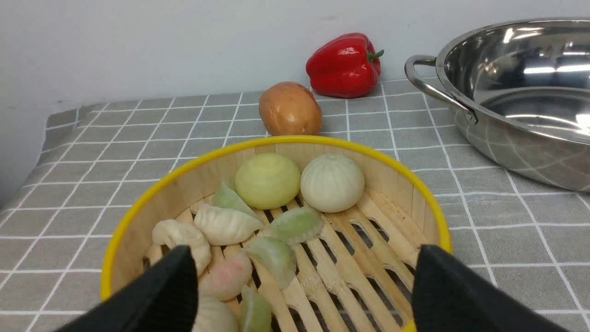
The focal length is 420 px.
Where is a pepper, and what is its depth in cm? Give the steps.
Pixel: (343, 66)
Edge pixels: (307, 60), (380, 69)
Apparent span = √((380 - 307)² + (69 - 60)²) = 74 px
True span ≈ 8.9 cm
Distance from the camera = focal length × true span / apparent span = 420 × 8.9 / 74 = 50.5 cm
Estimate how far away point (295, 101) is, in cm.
41.7
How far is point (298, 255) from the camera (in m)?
0.30
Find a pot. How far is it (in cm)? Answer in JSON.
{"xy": [513, 66], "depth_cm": 47.1}
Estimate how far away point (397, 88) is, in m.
0.53
